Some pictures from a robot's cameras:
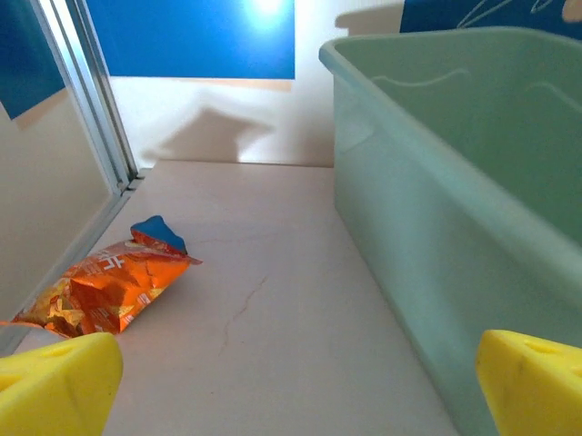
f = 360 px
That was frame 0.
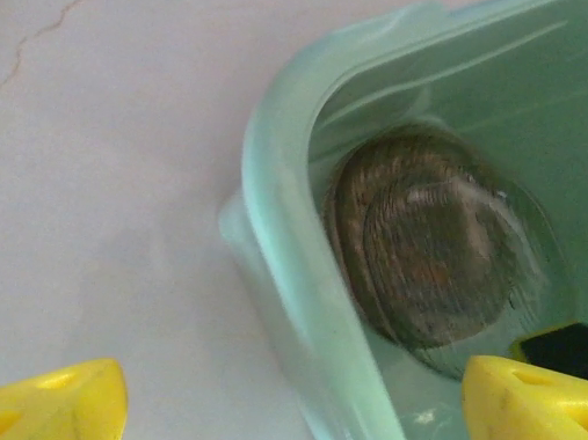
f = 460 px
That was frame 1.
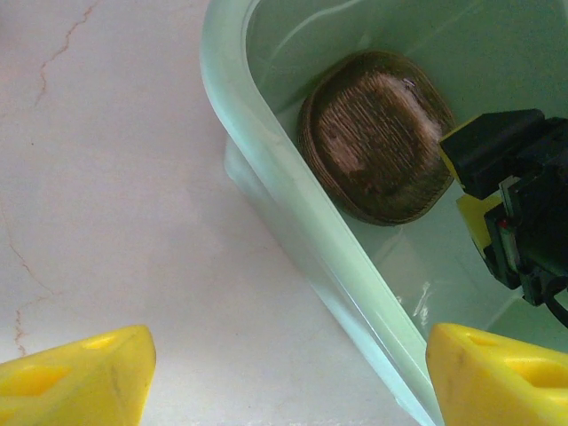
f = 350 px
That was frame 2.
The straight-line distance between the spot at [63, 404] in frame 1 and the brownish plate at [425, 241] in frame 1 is 10.7 in.
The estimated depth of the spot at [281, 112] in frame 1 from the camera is 4.5 in.
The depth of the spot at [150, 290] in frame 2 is 11.1 in.
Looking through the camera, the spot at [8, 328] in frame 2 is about 9.9 in away.
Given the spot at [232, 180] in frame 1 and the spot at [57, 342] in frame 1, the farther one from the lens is the spot at [232, 180] in frame 1.
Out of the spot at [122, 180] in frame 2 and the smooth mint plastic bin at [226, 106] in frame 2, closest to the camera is the smooth mint plastic bin at [226, 106] in frame 2.
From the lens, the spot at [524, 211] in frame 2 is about 7.4 in away.
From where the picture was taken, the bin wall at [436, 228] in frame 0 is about 8.7 in away.
